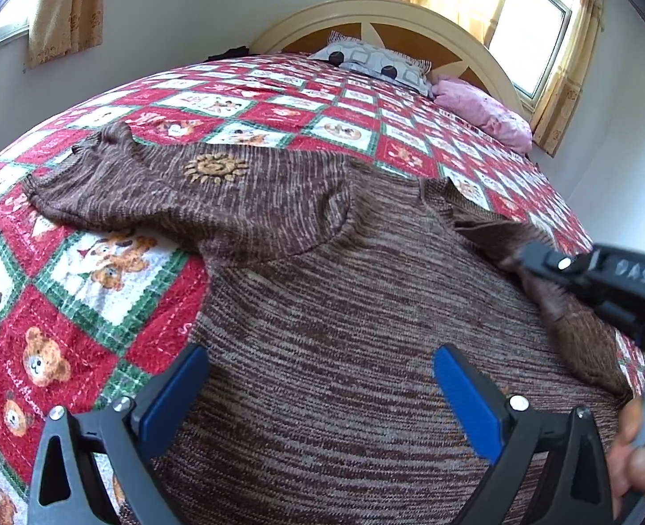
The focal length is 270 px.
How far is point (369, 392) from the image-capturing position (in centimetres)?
11.7

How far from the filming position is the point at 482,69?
43.15 inches

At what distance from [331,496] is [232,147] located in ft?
0.916

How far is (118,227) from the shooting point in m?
0.140

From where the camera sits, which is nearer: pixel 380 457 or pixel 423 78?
pixel 380 457

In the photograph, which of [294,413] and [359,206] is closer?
[294,413]

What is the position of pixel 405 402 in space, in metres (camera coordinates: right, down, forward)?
(0.041, 0.068, 0.116)

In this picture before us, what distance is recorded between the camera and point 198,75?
0.476m

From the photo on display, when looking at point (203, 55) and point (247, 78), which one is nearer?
point (247, 78)

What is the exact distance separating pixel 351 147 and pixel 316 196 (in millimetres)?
147

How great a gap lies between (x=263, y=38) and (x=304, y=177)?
1.719 m

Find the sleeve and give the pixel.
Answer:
(567,320)

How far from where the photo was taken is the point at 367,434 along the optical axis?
102 millimetres

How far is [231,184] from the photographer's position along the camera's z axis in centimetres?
20.1

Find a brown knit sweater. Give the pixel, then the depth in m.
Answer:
(327, 320), 0.139 m

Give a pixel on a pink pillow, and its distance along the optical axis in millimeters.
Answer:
(482, 111), 994 millimeters

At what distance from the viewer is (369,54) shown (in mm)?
1053

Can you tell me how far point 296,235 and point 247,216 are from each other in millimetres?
38

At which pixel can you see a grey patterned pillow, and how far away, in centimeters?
[371,65], 106.2 centimeters

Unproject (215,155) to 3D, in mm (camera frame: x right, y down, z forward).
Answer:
(-98, -99, 223)

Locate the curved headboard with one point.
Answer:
[394, 13]

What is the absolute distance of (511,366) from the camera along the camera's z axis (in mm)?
145
